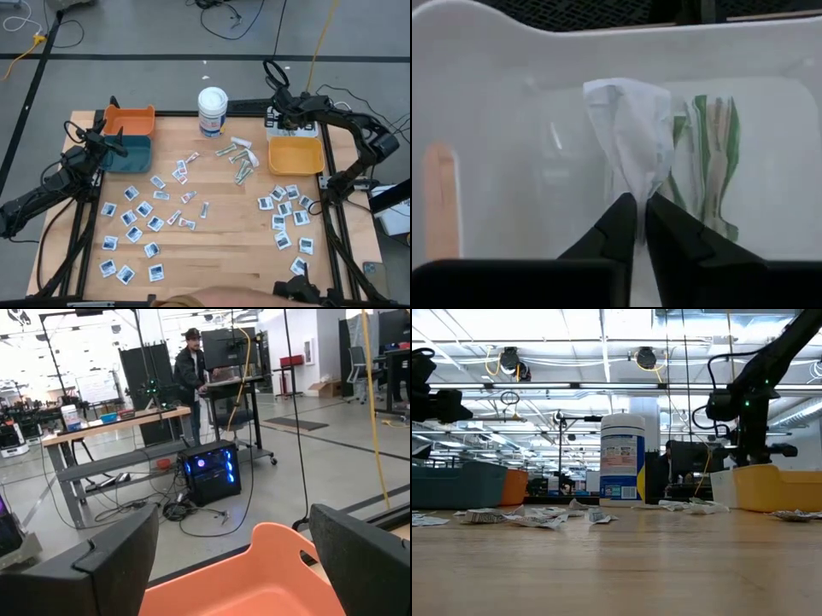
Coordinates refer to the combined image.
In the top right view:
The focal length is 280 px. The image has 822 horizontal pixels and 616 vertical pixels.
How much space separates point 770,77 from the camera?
0.515ft

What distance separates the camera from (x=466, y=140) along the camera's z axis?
0.383 feet

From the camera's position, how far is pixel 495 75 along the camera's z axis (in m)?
0.122

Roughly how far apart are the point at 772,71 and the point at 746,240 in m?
0.096

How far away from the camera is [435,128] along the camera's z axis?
0.096 m

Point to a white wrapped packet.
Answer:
[631, 132]

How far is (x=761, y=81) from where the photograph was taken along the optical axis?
157 millimetres

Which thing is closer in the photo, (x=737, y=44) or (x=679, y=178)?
(x=737, y=44)

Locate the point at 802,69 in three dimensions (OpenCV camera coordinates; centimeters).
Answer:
(10.1, -4.6, 15.1)

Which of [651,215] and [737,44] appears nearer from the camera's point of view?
[651,215]

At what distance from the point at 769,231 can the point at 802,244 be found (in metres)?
0.020

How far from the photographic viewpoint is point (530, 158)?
0.152 metres

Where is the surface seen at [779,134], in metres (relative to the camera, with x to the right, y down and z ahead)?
(0.092, -0.011, 0.157)

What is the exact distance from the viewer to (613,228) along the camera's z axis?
0.239 feet

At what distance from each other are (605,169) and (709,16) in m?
0.091

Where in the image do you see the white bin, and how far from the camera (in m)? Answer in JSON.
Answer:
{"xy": [456, 101], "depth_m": 0.108}

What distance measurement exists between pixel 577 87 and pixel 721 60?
0.252 ft

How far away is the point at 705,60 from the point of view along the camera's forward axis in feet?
0.459

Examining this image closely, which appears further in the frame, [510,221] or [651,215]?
[510,221]
